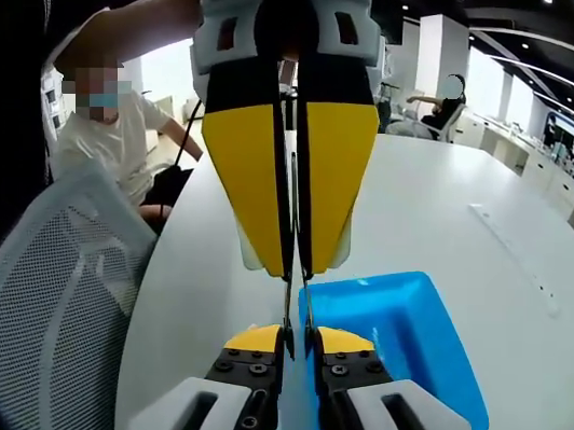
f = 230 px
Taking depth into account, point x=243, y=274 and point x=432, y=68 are 447 cm apart.
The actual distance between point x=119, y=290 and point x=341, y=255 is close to 29 cm.
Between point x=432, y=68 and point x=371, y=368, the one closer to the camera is point x=371, y=368.
